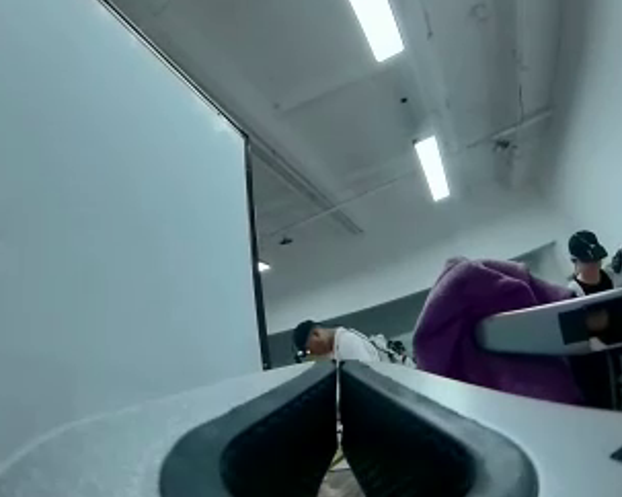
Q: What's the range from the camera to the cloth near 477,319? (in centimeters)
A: about 20.0 centimeters
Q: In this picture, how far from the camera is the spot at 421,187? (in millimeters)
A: about 4007 millimeters
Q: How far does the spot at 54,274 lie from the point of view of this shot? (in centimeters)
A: about 24.3 centimeters
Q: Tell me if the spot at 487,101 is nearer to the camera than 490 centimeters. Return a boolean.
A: true
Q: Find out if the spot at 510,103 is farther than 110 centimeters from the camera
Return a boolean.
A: true
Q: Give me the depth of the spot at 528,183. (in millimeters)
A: about 3785 millimeters
